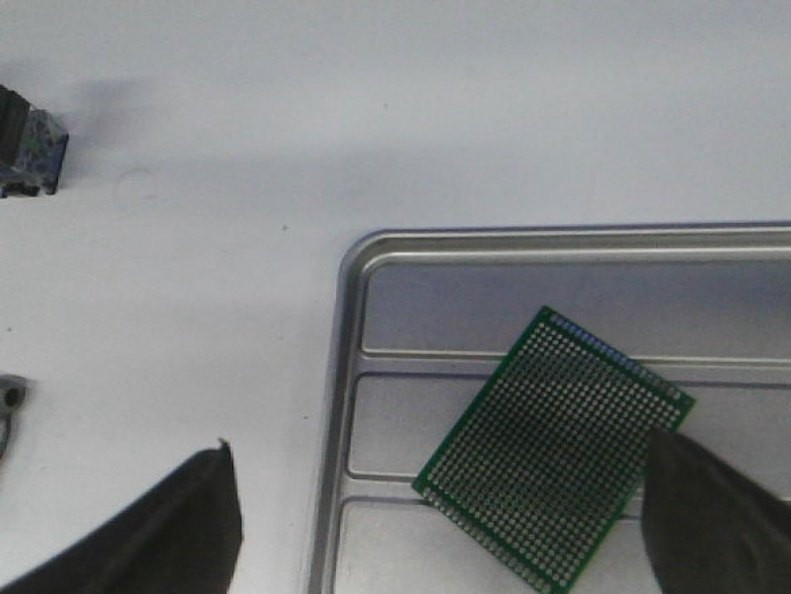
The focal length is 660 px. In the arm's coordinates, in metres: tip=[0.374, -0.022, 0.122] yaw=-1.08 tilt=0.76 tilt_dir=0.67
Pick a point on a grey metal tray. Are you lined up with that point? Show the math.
Grey metal tray: at (743, 313)
Where the gripper would land, going straight down: (502, 532)
Offset right in the image: about 0.086 m
Offset up in the image: about 0.070 m
Image right, in the arm's axes = (cos(yaw), sin(yaw)) = (cos(-1.08), sin(-1.08)) = (0.471, -0.882)
Image up, in the arm's axes = (-sin(yaw), cos(yaw)) = (0.882, 0.471)
Move = offset right * image right + offset up * image up = 0.086 * (0.471, -0.882) + 0.070 * (0.882, 0.471) = (0.102, -0.043) m
New position = tip + move = (0.374, -0.022) + (0.102, -0.043) = (0.476, -0.065) m
Distance to move = sqrt(0.102^2 + (-0.043)^2) = 0.111 m
Lined up (within 0.02 m)? 0.111 >= 0.02, so no
